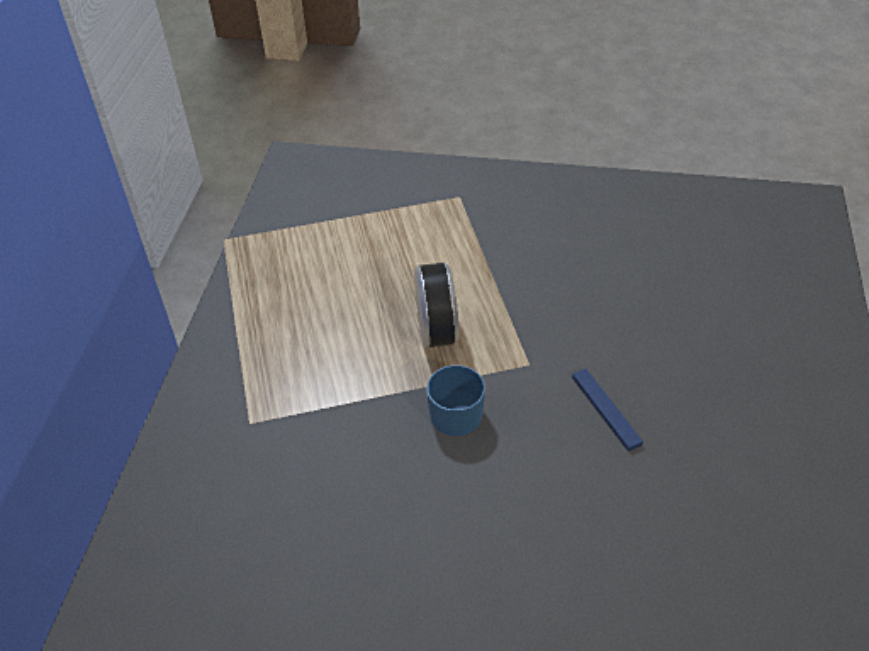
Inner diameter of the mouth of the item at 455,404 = 52 millimeters
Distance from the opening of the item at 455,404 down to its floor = 35 millimeters
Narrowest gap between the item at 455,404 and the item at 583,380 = 99 millimeters
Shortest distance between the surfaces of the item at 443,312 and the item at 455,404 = 40 millimeters
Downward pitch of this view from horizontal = 48°
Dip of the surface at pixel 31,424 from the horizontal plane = 90°
